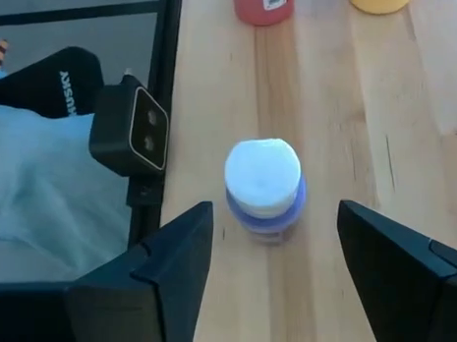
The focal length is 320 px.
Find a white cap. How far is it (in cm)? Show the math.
Location: (261, 166)
Opposite edges: (262, 140), (262, 218)
Size in the image = 218 − 140 = 78 px
Real size ≈ 2.8 cm
Depth = focal length × real size ÷ size in the image = 320 × 2.8 ÷ 78 = 11.5 cm
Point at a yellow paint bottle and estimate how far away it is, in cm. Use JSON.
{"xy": [388, 4], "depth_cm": 24.1}
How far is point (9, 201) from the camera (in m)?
0.34
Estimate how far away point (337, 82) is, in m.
0.23
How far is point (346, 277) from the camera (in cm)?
18.7
